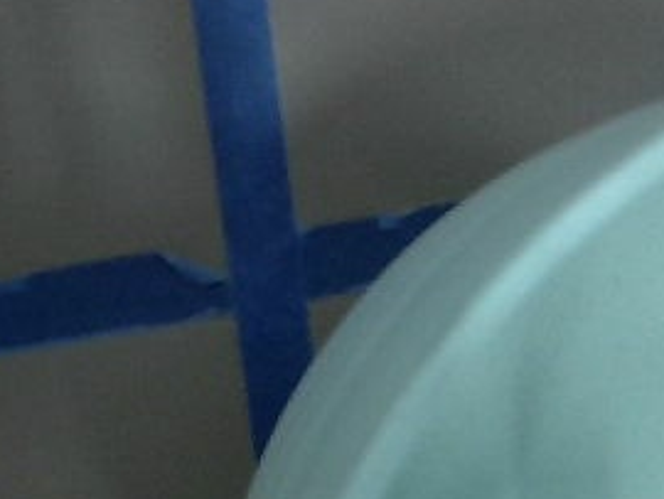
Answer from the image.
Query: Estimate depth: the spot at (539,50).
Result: The camera sees the spot at (539,50) at a depth of 6.4 inches.
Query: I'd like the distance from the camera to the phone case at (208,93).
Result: I don't see a phone case.
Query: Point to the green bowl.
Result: (652,443)
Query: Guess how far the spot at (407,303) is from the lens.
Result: From where the picture was taken, the spot at (407,303) is about 5.5 inches away.
